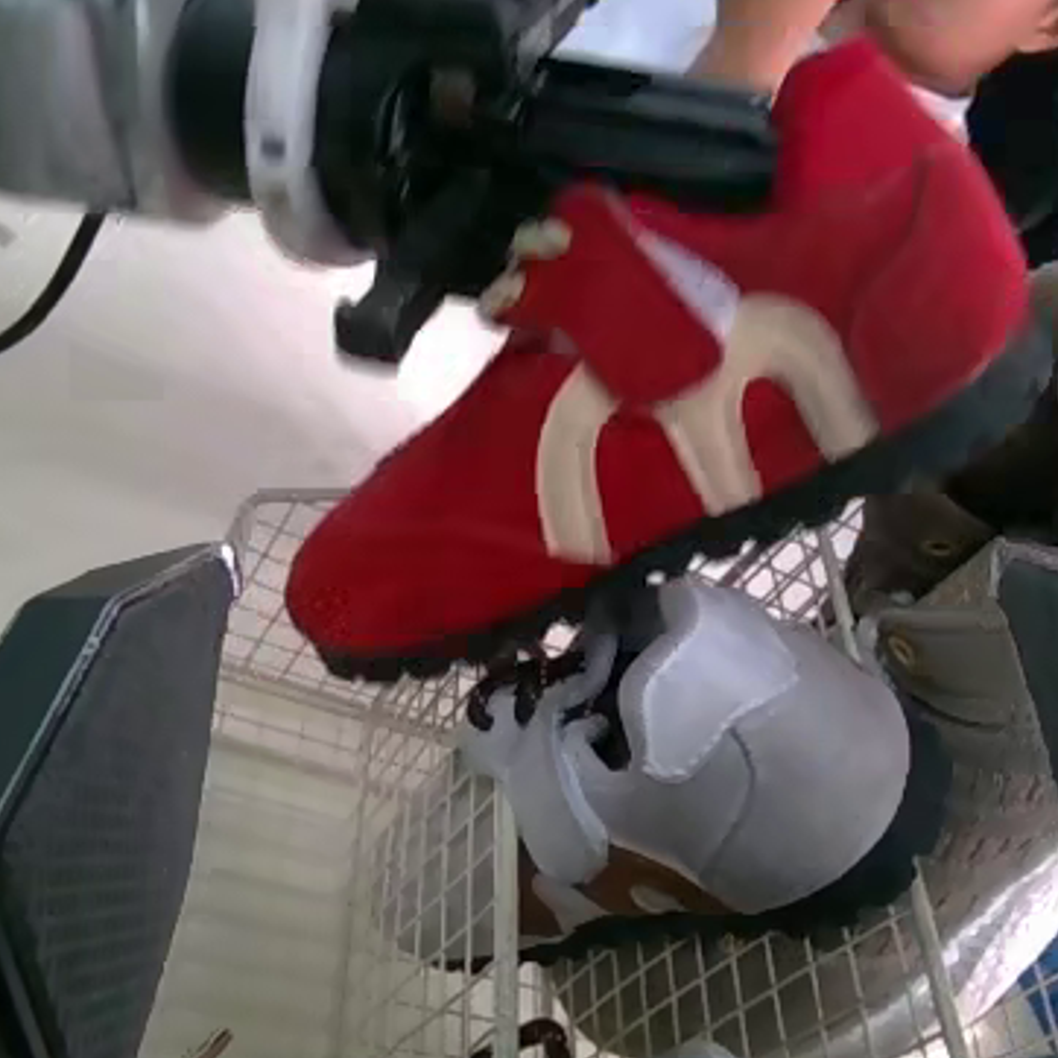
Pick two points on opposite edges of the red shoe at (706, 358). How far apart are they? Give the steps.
Actual size ≈ 14.5 cm
Edges: (291, 584), (995, 202)
Apparent size = √((995 − 291)² + (584 − 202)²) = 801 px
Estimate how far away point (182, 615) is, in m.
0.088
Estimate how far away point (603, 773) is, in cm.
20.8
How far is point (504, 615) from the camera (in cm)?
20.8
